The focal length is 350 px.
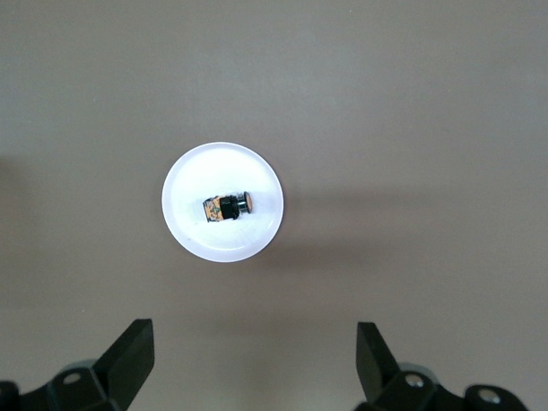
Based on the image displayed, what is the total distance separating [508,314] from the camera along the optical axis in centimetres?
55.0

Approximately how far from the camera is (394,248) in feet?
1.783

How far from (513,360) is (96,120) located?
0.772 metres

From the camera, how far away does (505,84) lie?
48.9 cm

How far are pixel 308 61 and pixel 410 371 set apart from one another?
46.8cm

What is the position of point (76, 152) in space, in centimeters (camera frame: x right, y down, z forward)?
(-30.7, -8.3, 54.2)

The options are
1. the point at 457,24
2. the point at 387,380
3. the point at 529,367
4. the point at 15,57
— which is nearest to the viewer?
the point at 387,380

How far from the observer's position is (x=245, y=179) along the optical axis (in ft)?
1.742

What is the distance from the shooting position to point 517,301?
1.791 feet

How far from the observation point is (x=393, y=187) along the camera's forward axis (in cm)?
52.6

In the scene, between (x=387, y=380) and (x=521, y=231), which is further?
(x=521, y=231)

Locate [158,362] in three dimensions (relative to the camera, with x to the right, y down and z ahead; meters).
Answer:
(-0.201, 0.274, 0.605)

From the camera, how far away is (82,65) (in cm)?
51.6

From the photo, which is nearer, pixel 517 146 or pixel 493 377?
pixel 517 146

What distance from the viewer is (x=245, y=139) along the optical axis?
1.720 feet

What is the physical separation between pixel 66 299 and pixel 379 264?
52.5cm

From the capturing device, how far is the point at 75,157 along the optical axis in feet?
1.783

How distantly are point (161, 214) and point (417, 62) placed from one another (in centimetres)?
44.7

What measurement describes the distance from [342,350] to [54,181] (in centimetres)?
54.2

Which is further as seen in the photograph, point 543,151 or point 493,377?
point 493,377

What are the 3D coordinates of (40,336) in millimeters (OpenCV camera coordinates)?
(-405, 229, 607)

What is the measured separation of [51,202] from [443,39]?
0.645m

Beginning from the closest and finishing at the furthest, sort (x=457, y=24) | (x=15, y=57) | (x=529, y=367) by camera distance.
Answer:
(x=457, y=24) → (x=15, y=57) → (x=529, y=367)
